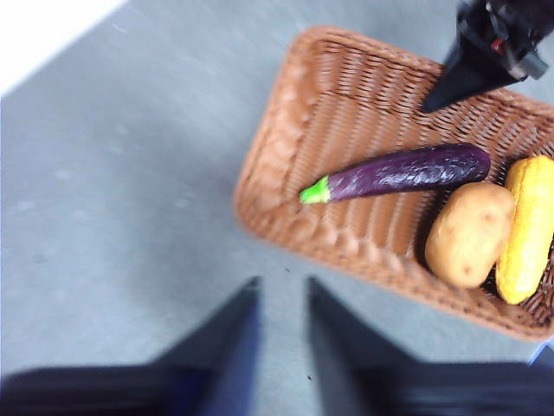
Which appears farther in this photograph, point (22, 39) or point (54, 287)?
point (22, 39)

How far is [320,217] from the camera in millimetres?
432

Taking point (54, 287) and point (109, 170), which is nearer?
point (54, 287)

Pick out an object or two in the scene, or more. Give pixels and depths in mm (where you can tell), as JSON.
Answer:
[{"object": "potato", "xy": [471, 234]}, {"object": "basket", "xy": [268, 148]}, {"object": "purple eggplant", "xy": [407, 172], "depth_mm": 383}, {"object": "yellow corn cob", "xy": [528, 227], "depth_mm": 349}]

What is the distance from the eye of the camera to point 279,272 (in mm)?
472

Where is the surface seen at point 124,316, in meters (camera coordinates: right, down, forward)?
(-0.194, 0.132, 0.481)

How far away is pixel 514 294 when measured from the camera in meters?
0.357

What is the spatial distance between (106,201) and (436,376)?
1.824 feet

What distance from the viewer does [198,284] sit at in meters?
0.486

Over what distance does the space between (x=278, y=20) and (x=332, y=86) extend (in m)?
0.250

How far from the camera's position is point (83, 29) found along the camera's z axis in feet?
2.171

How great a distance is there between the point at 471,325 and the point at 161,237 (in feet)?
1.261

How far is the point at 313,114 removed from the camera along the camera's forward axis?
45.2cm

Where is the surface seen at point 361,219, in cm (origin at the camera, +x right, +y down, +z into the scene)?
(8.4, 1.2, 42.5)

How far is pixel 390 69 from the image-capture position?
1.250 feet

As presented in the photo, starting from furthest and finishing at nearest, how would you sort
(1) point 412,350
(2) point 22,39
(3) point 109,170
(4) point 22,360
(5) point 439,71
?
(2) point 22,39, (3) point 109,170, (4) point 22,360, (1) point 412,350, (5) point 439,71

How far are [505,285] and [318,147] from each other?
0.747 feet

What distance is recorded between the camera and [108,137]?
0.581 metres
